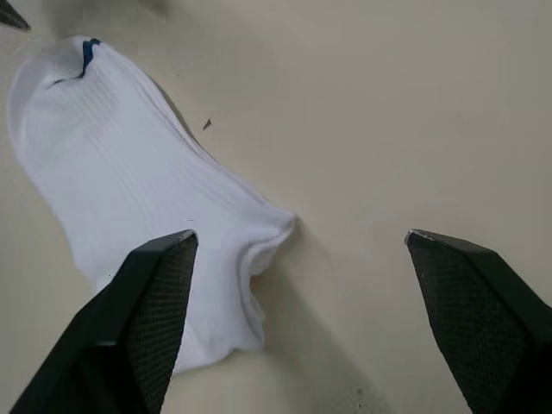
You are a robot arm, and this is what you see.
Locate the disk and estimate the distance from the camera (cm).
The camera can't see the disk from here.
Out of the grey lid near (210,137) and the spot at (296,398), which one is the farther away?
This photo doesn't show any grey lid.
